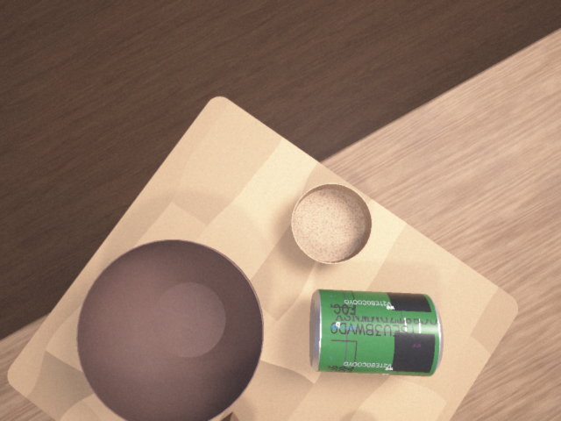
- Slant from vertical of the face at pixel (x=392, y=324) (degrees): 70
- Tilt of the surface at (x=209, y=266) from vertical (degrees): 41
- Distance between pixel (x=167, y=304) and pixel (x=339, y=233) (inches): 7
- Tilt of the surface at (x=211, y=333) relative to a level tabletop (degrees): 0
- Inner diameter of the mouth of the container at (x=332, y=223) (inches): 3
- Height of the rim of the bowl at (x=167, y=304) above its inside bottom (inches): 3
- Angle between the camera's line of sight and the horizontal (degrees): 84
